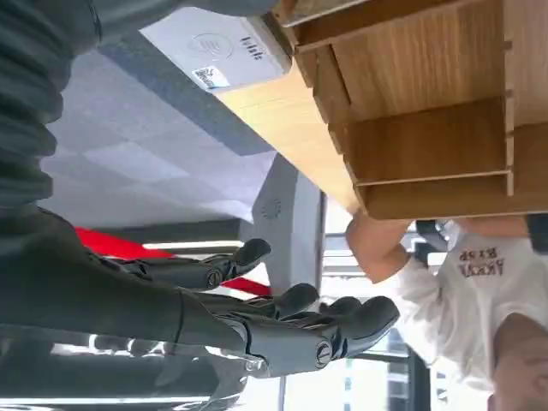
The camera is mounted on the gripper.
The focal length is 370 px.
What distance is the grey card reader near (x=216, y=47) from the camera at, in centimeters? Number only.
Answer:
28.3
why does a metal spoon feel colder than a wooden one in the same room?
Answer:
metal conducts heat away from your hand faster than wood does.
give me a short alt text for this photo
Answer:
a black robot hand beside a wooden box with dividers, with a person in a white shirt in the background.
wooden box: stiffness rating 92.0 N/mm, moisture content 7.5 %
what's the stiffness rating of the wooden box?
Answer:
92.0 N/mm
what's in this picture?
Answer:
a dark robotic hand reaches out near a wooden compartment box and a grey device, with a person in a white t-shirt nearby, all seen upside down.
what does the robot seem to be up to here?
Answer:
probably reaching around a wooden box
